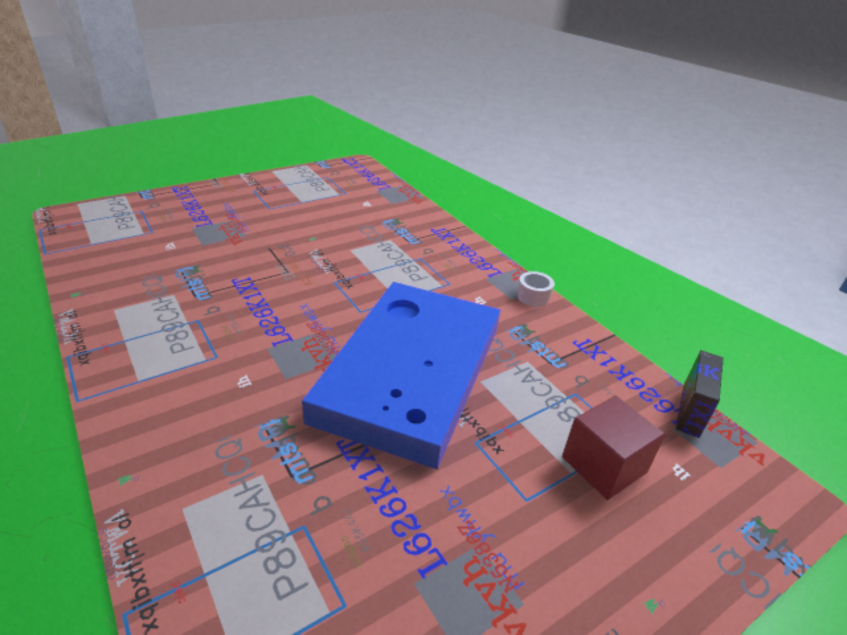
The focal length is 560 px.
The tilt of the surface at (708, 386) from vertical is 90°.
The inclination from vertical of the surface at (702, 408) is 0°.
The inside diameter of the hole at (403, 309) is 0.026 m.
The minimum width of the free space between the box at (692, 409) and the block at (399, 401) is 0.141 m.
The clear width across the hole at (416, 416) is 0.013 m.
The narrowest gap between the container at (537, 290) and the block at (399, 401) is 0.049 m.
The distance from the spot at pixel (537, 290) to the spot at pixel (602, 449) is 0.186 m.
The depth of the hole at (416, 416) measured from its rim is 0.011 m.
